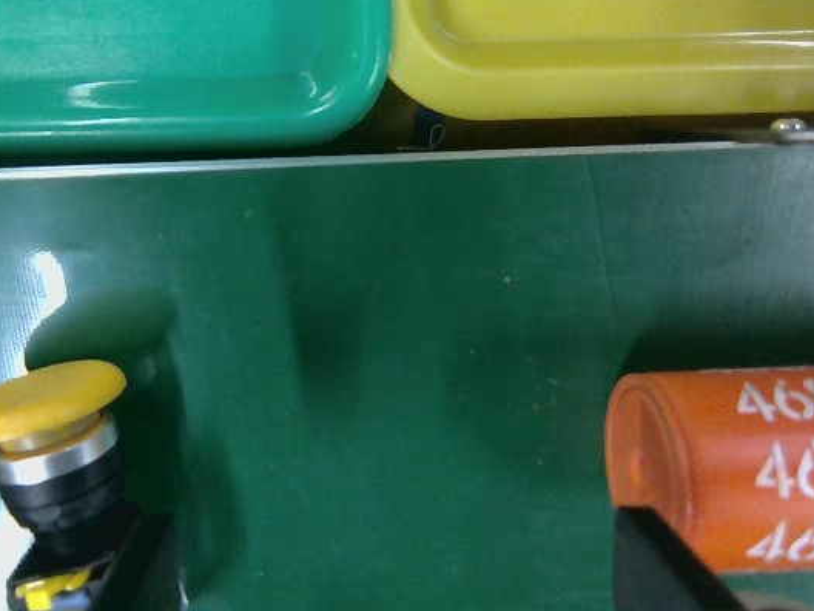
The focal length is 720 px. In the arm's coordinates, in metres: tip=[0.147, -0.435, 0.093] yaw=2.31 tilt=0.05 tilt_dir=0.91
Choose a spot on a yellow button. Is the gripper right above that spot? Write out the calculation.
Yellow button: at (51, 397)
Where the gripper would land: (380, 461)
Error right in the picture: about -0.076 m
Error up in the picture: about 0.029 m
Picture right, in the arm's axes = (cos(yaw), sin(yaw)) = (cos(2.31), sin(2.31)) = (-0.674, 0.739)
Picture up, in the arm's axes = (-sin(yaw), cos(yaw)) = (-0.739, -0.674)
Move = error right * picture right + error up * picture up = -0.076 * (-0.674, 0.739) + 0.029 * (-0.739, -0.674) = (0.030, -0.076) m
Target = tip + move = (0.147, -0.435) + (0.030, -0.076) = (0.177, -0.511) m
Distance to move = sqrt(0.030^2 + (-0.076)^2) = 0.082 m
Lined up (within 0.02 m)? 0.082 >= 0.02, so no
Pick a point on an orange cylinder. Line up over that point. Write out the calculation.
Orange cylinder: at (716, 448)
Where the gripper would land: (380, 461)
Error right in the picture: about 0.070 m
Error up in the picture: about 0.019 m
Picture right, in the arm's axes = (cos(yaw), sin(yaw)) = (cos(2.31), sin(2.31)) = (-0.674, 0.739)
Picture up, in the arm's axes = (-sin(yaw), cos(yaw)) = (-0.739, -0.674)
Move = error right * picture right + error up * picture up = 0.070 * (-0.674, 0.739) + 0.019 * (-0.739, -0.674) = (-0.061, 0.039) m
Target = tip + move = (0.147, -0.435) + (-0.061, 0.039) = (0.086, -0.396) m
Distance to move = sqrt((-0.061)^2 + 0.039^2) = 0.072 m
Lined up before the move (within 0.02 m)? 0.072 >= 0.02, so no
